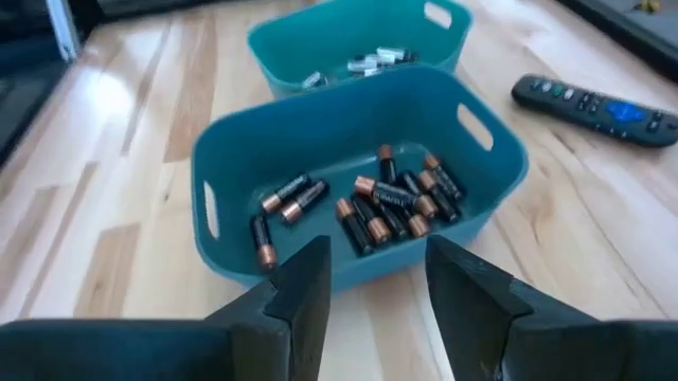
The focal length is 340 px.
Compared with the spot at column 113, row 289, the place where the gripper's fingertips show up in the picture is higher.
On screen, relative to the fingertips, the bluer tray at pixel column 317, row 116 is higher.
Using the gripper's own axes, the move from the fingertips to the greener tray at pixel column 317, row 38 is 1.7 inches left, 3.4 inches up and 13.9 inches forward.
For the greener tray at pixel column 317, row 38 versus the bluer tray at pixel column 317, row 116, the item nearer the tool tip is the bluer tray.
